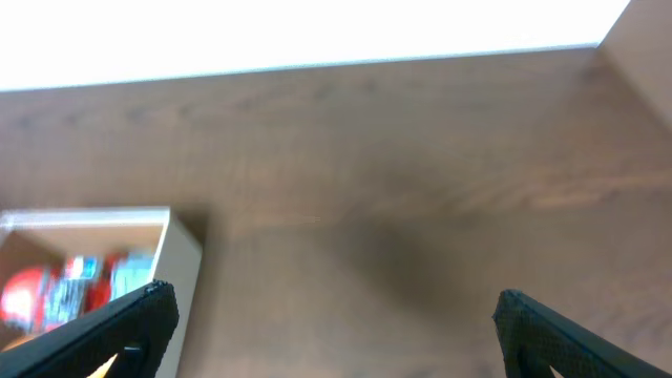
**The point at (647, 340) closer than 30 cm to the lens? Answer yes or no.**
no

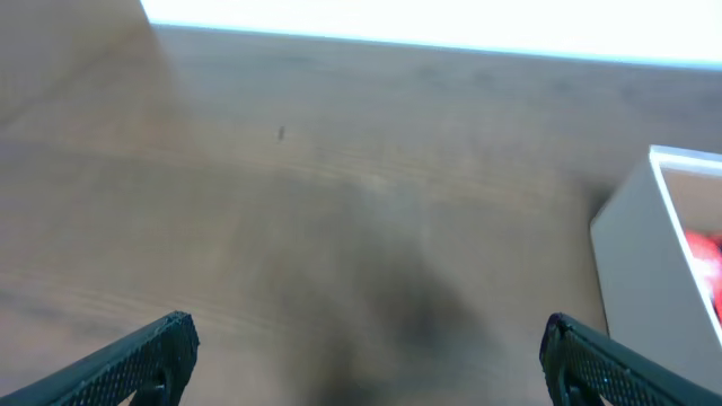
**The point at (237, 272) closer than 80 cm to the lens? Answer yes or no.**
yes

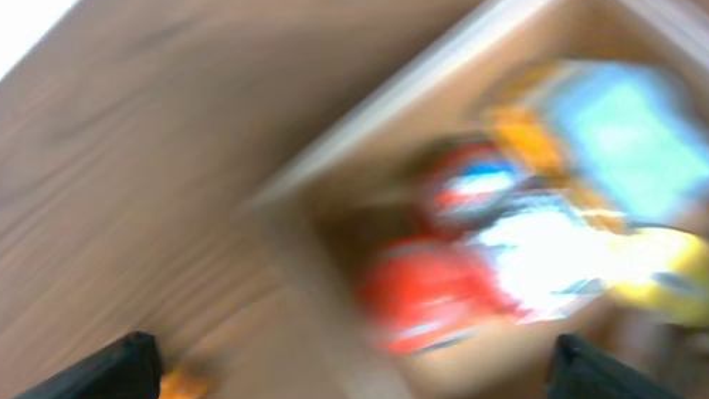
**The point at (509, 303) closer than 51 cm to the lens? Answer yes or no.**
yes

